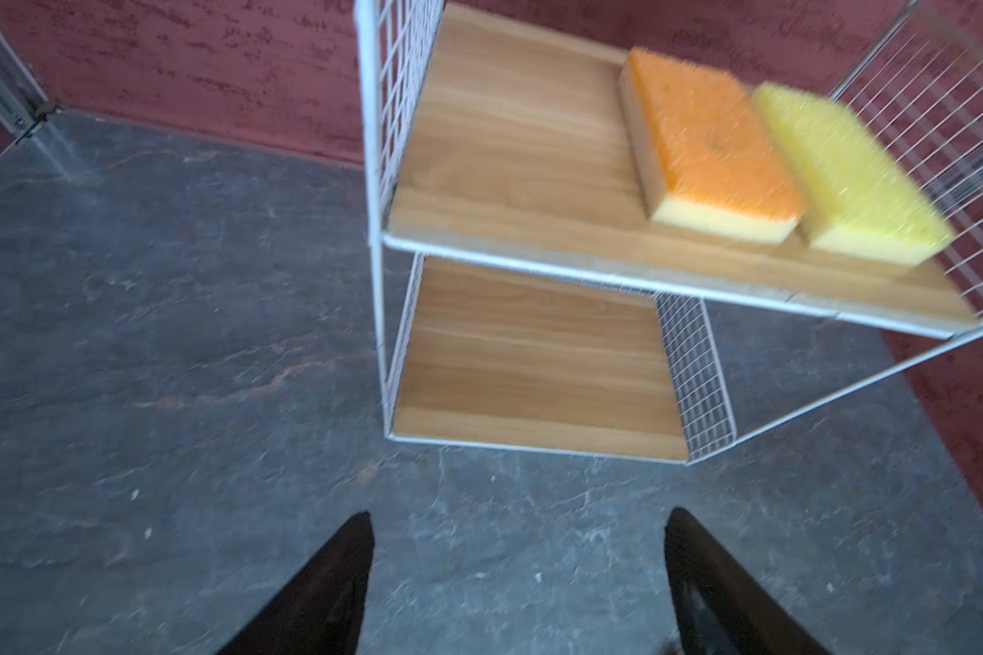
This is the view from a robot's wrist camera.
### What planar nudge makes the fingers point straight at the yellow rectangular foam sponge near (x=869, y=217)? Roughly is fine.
Right: 172 millimetres; up: 45 millimetres.

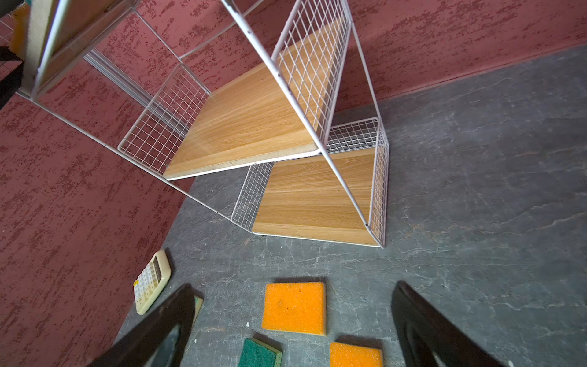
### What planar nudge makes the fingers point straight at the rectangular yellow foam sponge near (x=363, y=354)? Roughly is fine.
Right: 99 millimetres; down: 227 millimetres.

